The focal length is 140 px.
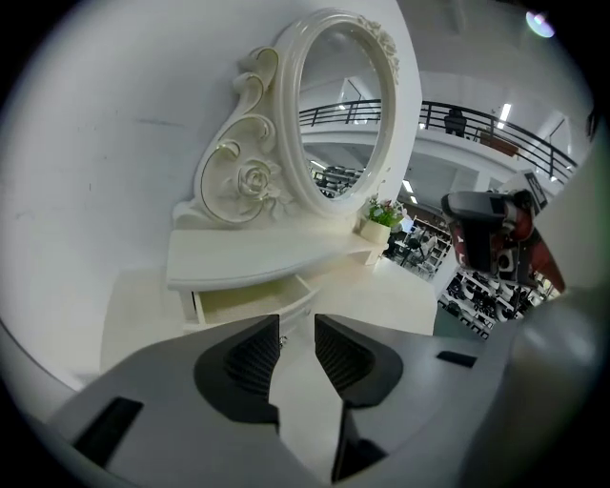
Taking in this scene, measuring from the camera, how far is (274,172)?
24.5 centimetres

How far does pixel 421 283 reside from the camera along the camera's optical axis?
0.535 meters

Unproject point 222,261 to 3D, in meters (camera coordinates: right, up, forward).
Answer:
(-0.096, -0.021, 0.159)

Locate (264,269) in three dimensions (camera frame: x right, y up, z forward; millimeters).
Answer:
(-47, -31, 170)

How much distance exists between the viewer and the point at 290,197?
30.0cm

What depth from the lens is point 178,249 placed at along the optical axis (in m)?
0.148

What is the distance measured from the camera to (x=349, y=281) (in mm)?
389

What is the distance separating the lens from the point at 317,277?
36.9cm

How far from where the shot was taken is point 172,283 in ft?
0.346

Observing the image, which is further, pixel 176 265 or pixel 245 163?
pixel 245 163

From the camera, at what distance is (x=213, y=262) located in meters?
0.151

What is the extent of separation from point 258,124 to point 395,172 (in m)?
0.729

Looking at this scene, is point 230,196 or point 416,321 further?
point 416,321

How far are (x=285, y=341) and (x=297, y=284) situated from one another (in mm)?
91

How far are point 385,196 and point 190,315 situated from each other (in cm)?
81.0

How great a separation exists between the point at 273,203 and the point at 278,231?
0.067 metres

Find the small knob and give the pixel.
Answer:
(283, 340)

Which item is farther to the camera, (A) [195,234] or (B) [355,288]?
(B) [355,288]
